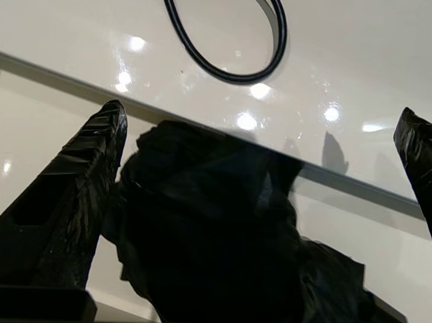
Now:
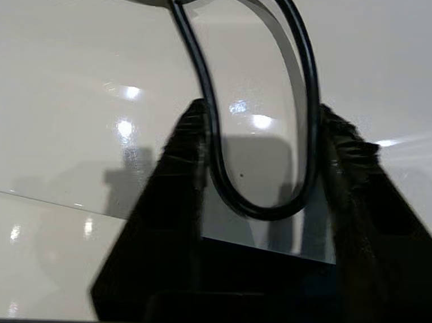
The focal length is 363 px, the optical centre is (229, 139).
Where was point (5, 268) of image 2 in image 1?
[11, 146]
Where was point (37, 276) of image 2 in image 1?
[34, 155]
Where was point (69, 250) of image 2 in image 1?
[60, 139]
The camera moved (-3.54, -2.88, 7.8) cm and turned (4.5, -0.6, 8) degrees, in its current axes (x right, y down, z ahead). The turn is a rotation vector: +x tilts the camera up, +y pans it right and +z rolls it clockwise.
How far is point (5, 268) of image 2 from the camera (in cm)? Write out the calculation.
Same point in image 1: (11, 146)
Lens distortion: small
Corrected for the turn = (11, 146) rotated by (-4.5, 0.6, -8) degrees = (20, 205)
Parallax in y = 205 - 268 = -63 px
Pixels from centre = 205 - 139 = 66 px
Depth = (focal length * move down - pixels from centre * move ahead) / parallax = (363 * (-2.88) - 66 * 7.8) / (-63) = (-1045.44 - 514.8) / (-63) = -1560.24 / (-63) = 24.8 cm
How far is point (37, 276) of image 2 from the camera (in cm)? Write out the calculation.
Same point in image 1: (34, 155)
Lens distortion: small
Corrected for the turn = (34, 155) rotated by (-4.5, 0.6, -8) degrees = (43, 210)
Parallax in y = 210 - 276 = -66 px
Pixels from centre = 210 - 139 = 71 px
Depth = (focal length * move down - pixels from centre * move ahead) / parallax = (363 * (-2.88) - 71 * 7.8) / (-66) = (-1045.44 - 553.8) / (-66) = -1599.24 / (-66) = 24.2 cm
